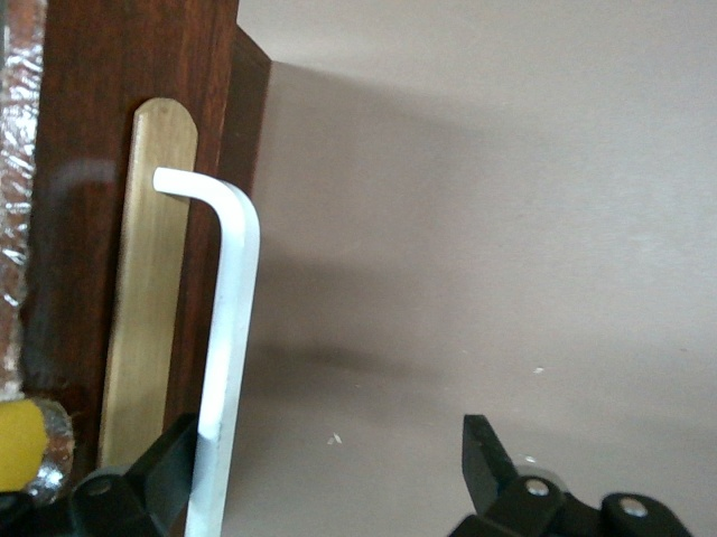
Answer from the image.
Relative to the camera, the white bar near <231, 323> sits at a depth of 13.1 centimetres.
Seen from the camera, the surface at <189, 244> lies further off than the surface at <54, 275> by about 4.5 centimetres.
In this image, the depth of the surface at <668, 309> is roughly 23.4 centimetres.
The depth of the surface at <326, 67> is 27.0 centimetres.
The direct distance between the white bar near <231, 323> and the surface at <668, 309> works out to 23.0 centimetres.
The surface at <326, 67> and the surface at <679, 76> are 19.6 centimetres apart.
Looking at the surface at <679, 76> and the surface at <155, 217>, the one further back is the surface at <679, 76>.
